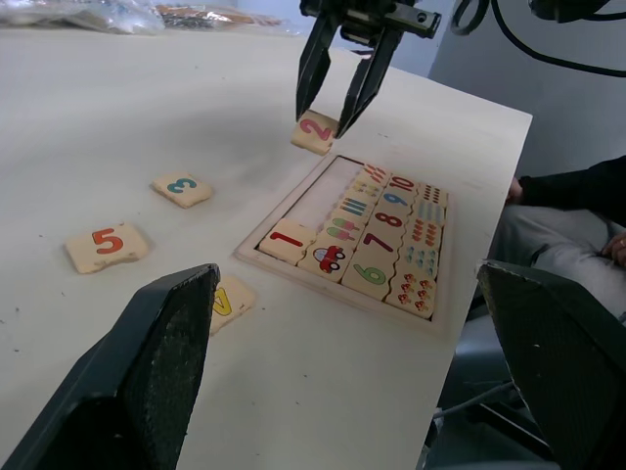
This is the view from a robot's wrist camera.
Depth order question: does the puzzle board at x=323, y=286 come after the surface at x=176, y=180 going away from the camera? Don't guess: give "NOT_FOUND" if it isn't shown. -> no
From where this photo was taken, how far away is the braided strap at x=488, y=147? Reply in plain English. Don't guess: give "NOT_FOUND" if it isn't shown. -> NOT_FOUND
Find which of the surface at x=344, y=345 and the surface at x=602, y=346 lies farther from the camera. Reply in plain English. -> Of the surface at x=344, y=345 and the surface at x=602, y=346, the more distant from the viewpoint is the surface at x=344, y=345.
